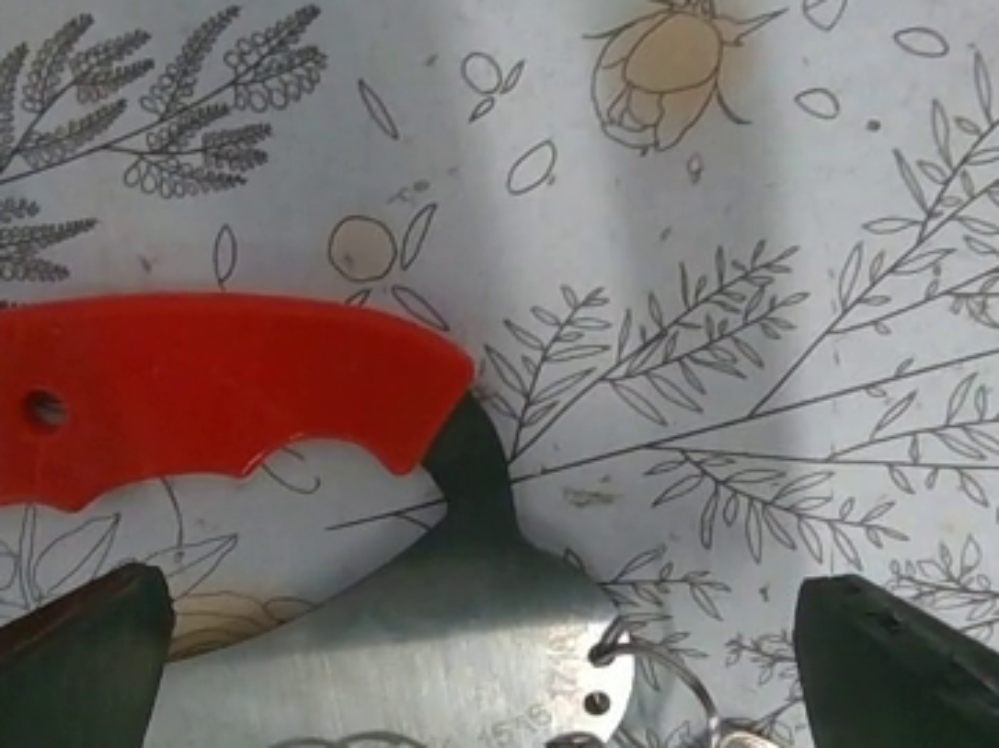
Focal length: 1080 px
Question: Which sideways error, right or left from the camera's view, does the gripper have when the red curved clip is the reference?
Answer: right

Question: Which border of the image, left or right, is farther from the red curved clip?
Answer: right

